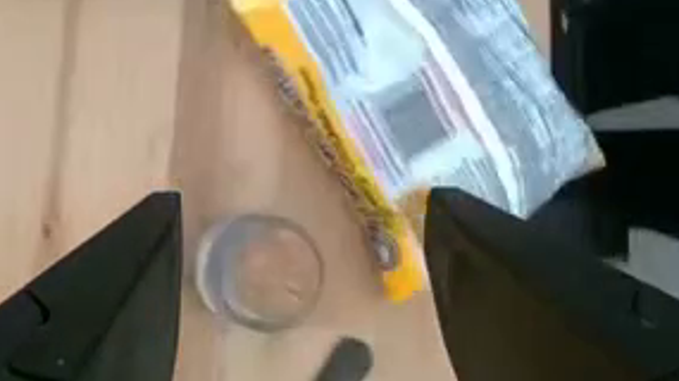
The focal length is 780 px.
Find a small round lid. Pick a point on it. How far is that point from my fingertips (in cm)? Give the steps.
Where the fingertips would meet: at (299, 214), depth ≈ 11.0 cm
Small round lid: at (258, 267), depth ≈ 25.7 cm
Ahead = object depth - fingertip depth = 25.7 - 11.0 = 14.7 cm
Right of the fingertips ≈ 0.0 cm
Down from the fingertips ≈ 4.4 cm
Distance = sqrt(ahead^2 + right^2 + down^2) = sqrt(14.7^2 + 0.0^2 + 4.4^2) = 15.3 cm
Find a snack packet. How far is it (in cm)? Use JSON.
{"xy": [415, 108], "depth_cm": 30.3}
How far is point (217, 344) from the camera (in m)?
0.30
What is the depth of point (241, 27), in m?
0.33
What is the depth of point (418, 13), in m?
0.31
